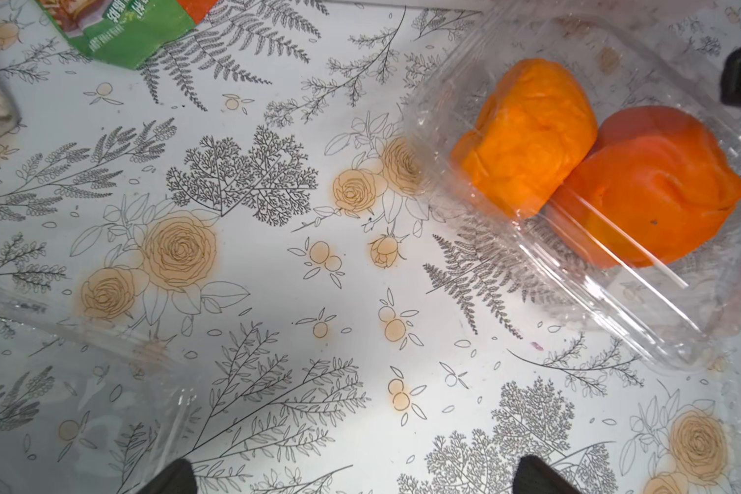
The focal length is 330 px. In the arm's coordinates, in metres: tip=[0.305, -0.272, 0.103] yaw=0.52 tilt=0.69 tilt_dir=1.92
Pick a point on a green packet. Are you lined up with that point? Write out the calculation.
Green packet: at (115, 25)
Going straight down, the gripper lands at: (329, 419)
Offset right in the image: about -0.130 m
Offset up in the image: about 0.212 m
Image right, in the arm's axes = (cos(yaw), sin(yaw)) = (cos(0.52), sin(0.52)) = (0.868, 0.497)
Image up, in the arm's axes = (-sin(yaw), cos(yaw)) = (-0.497, 0.868)
Move = offset right * image right + offset up * image up = -0.130 * (0.868, 0.497) + 0.212 * (-0.497, 0.868) = (-0.218, 0.119) m
Goal = tip + move = (0.305, -0.272) + (-0.218, 0.119) = (0.087, -0.153) m
Distance to move = sqrt((-0.218)^2 + 0.119^2) = 0.248 m
Lined up (within 0.02 m)? 0.248 >= 0.02, so no
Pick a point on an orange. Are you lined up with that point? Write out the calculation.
Orange: at (534, 133)
Going straight down, the gripper lands at: (329, 419)
Offset right in the image: about 0.091 m
Offset up in the image: about 0.127 m
Image right, in the arm's axes = (cos(yaw), sin(yaw)) = (cos(0.52), sin(0.52)) = (0.868, 0.497)
Image up, in the arm's axes = (-sin(yaw), cos(yaw)) = (-0.497, 0.868)
Move = offset right * image right + offset up * image up = 0.091 * (0.868, 0.497) + 0.127 * (-0.497, 0.868) = (0.016, 0.155) m
Goal = tip + move = (0.305, -0.272) + (0.016, 0.155) = (0.321, -0.117) m
Distance to move = sqrt(0.016^2 + 0.155^2) = 0.156 m
Lined up (within 0.02 m)? 0.156 >= 0.02, so no
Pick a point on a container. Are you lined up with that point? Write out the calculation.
Container: at (674, 307)
Going straight down, the gripper lands at: (329, 419)
Offset right in the image: about 0.224 m
Offset up in the image: about 0.059 m
Image right, in the arm's axes = (cos(yaw), sin(yaw)) = (cos(0.52), sin(0.52)) = (0.868, 0.497)
Image up, in the arm's axes = (-sin(yaw), cos(yaw)) = (-0.497, 0.868)
Move = offset right * image right + offset up * image up = 0.224 * (0.868, 0.497) + 0.059 * (-0.497, 0.868) = (0.165, 0.163) m
Goal = tip + move = (0.305, -0.272) + (0.165, 0.163) = (0.470, -0.109) m
Distance to move = sqrt(0.165^2 + 0.163^2) = 0.232 m
Lined up (within 0.02 m)? 0.232 >= 0.02, so no
